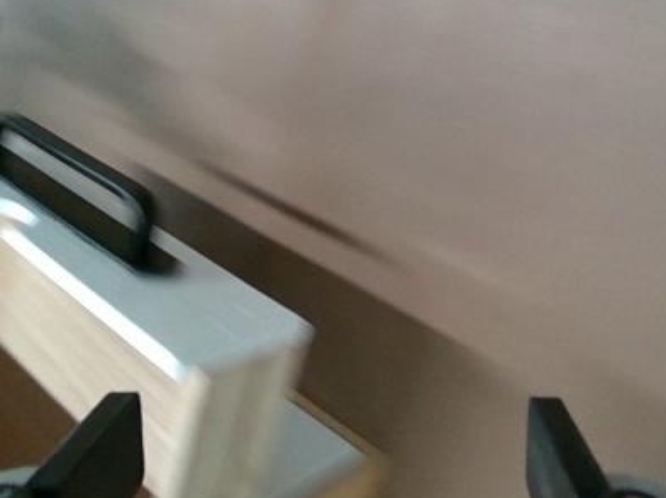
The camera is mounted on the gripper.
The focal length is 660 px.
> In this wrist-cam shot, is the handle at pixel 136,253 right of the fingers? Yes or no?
No
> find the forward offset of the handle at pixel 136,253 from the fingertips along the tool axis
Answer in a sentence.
Ignoring sideways offset, the handle at pixel 136,253 is ahead of the fingertips along the gripper's axis by 17.5 centimeters.
